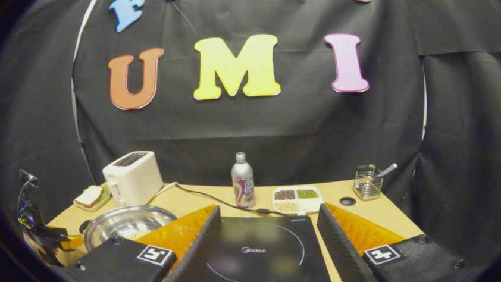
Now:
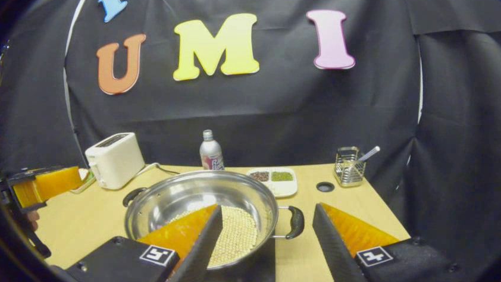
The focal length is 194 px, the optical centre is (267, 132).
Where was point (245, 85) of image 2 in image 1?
[266, 107]
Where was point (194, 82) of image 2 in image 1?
[215, 102]
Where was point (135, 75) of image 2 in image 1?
[152, 91]
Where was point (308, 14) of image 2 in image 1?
[326, 38]
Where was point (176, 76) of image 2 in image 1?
[197, 95]
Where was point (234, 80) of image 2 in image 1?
[255, 101]
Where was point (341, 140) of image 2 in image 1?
[355, 158]
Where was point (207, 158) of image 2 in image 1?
[240, 180]
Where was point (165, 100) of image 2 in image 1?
[183, 119]
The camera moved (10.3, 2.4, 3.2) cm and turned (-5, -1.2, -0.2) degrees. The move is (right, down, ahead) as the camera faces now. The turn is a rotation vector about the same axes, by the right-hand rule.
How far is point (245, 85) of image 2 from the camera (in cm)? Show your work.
Match in image 1: (266, 107)
Lens distortion: too large to triangulate
Estimated depth ≈ 73.9 cm
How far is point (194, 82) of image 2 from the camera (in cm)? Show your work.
Match in image 1: (215, 102)
Lens distortion: too large to triangulate
Estimated depth ≈ 73.9 cm
